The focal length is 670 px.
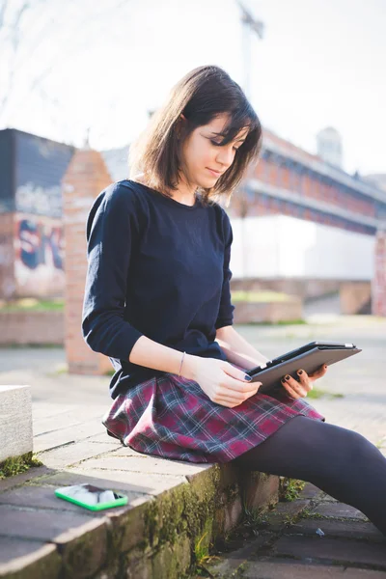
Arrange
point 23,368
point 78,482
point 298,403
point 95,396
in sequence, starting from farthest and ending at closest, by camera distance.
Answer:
1. point 23,368
2. point 95,396
3. point 298,403
4. point 78,482

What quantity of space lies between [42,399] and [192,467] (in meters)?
4.22

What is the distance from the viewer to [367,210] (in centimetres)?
3375

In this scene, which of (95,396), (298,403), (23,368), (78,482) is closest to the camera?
(78,482)

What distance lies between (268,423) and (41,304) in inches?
557

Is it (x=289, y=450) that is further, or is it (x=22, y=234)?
(x=22, y=234)

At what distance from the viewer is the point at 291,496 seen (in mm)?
2891

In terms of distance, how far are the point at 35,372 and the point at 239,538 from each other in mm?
6625

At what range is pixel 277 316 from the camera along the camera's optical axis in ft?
61.2

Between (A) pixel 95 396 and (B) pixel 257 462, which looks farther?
(A) pixel 95 396

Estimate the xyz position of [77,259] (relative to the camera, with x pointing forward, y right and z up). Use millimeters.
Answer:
(7859, -1351, 356)

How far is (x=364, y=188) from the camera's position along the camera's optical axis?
31.8m

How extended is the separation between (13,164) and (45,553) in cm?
2025

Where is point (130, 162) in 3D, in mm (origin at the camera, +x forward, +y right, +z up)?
(2594, -241, 491)

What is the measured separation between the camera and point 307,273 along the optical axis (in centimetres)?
3247

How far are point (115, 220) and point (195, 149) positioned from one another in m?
0.38

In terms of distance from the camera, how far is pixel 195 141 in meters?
2.34

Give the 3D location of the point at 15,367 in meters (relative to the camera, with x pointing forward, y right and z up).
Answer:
(9.59, -2.53, -1.11)

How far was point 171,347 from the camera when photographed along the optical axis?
232 cm

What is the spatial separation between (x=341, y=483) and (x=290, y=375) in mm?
388

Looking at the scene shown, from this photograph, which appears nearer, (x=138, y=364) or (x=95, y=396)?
(x=138, y=364)

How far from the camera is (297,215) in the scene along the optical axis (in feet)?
84.8

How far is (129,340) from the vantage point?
7.13 feet
